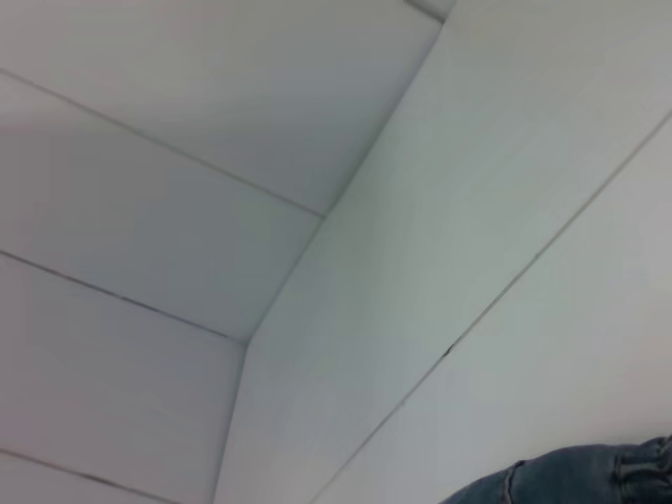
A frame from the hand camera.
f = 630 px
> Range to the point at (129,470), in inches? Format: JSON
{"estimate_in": 40.4}
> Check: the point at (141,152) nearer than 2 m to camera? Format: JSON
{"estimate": true}
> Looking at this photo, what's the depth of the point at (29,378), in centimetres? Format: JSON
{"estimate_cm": 104.3}
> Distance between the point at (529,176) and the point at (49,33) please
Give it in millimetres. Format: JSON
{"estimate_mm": 747}
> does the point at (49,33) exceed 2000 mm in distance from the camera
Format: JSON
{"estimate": false}
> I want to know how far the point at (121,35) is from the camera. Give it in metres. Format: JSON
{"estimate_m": 0.913}
